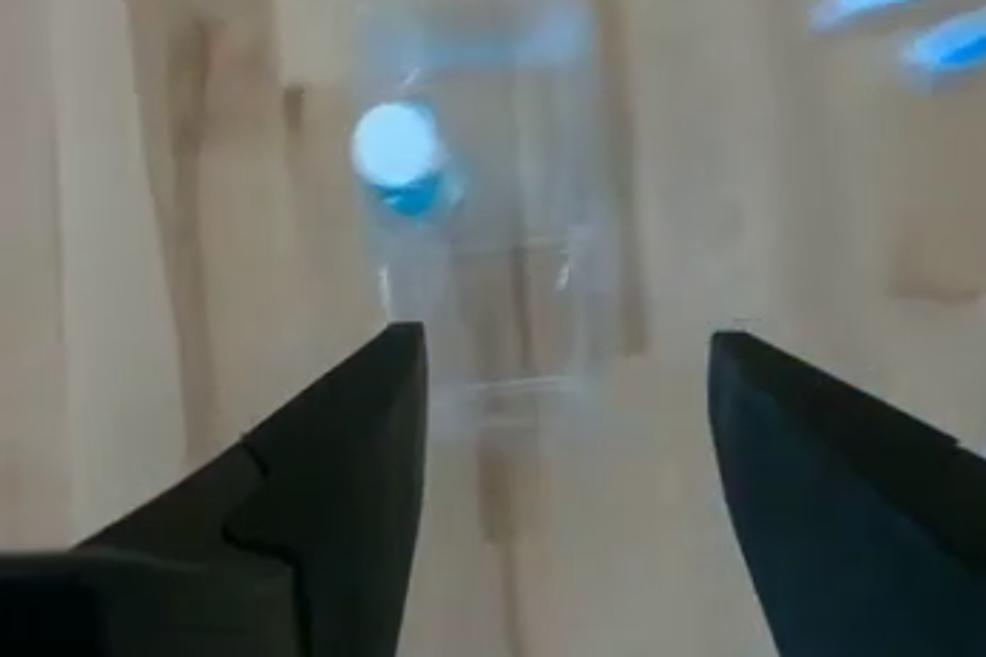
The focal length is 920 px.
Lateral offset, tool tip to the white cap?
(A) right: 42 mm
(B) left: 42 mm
(B)
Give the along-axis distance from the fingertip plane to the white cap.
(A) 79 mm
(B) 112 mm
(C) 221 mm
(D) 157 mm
(C)
